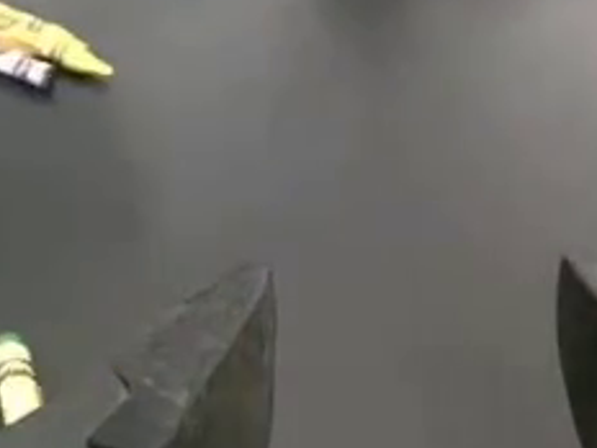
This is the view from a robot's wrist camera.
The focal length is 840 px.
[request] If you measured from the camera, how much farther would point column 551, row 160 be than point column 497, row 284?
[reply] Depth difference is 2.4 inches.
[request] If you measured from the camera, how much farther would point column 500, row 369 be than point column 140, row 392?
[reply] Depth difference is 7.3 inches.
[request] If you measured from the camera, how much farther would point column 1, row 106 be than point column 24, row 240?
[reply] Depth difference is 1.8 inches.
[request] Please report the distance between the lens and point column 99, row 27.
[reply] Approximately 14.2 inches.
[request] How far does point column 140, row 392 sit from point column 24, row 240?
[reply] 8.0 inches or so.
